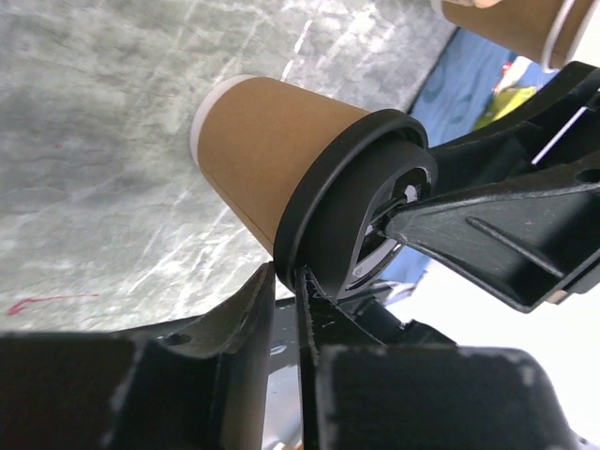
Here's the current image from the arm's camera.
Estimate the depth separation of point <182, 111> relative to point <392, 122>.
1.5 in
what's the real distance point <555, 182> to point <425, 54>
7.8 in
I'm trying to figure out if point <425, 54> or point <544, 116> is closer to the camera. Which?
point <544, 116>
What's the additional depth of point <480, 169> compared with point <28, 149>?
2.4 in
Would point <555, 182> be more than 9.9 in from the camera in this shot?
no
